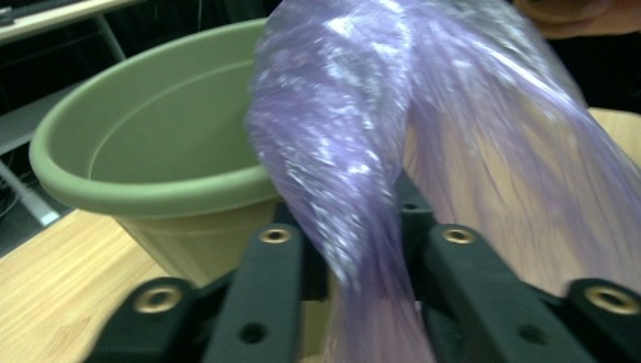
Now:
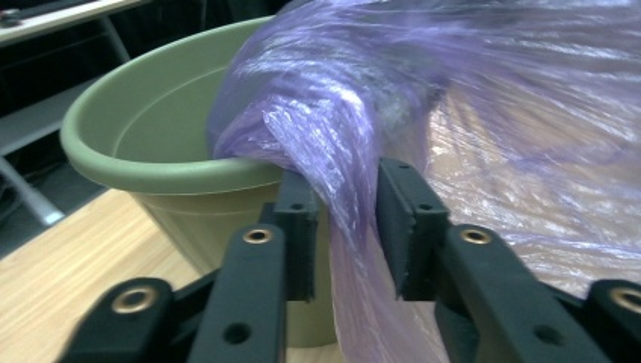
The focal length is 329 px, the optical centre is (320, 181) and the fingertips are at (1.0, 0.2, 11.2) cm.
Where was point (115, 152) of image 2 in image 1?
[90, 171]
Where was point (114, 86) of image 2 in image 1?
[92, 96]
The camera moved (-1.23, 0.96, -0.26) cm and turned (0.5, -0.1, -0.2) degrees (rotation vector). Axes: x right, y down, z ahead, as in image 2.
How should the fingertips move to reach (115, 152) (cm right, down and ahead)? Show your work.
In image 1: (90, 171)
Lens distortion: small
Without the rotation = (90, 171) rotated by (-0.5, 0.1, 0.2) degrees = (91, 173)
Shift in x = 91 − 115 = -24 px
Pixels from centre = 91 − 320 = -229 px
Depth = (focal length × move right − pixels from centre × move ahead) / shift = (329 × (-1.23) − (-229) × (-0.26)) / (-24) = (-404.67 − 59.54) / (-24) = -464.21 / (-24) = 19.3 cm
Right of the camera = (x − centre x) × depth / focal length = (115 − 320) × 19.3 / 329 = -12.0 cm
Down from the camera = (y − centre y) × depth / focal length = (152 − 181) × 19.3 / 329 = -1.7 cm
From the fingertips = (right, down, depth) − fingertips = (-12.0, -1.7, 19.3) − (1.0, 0.2, 11.2) = (-13.0, -1.9, 8.1) cm
If I closed now, would that point be between the fingertips? no
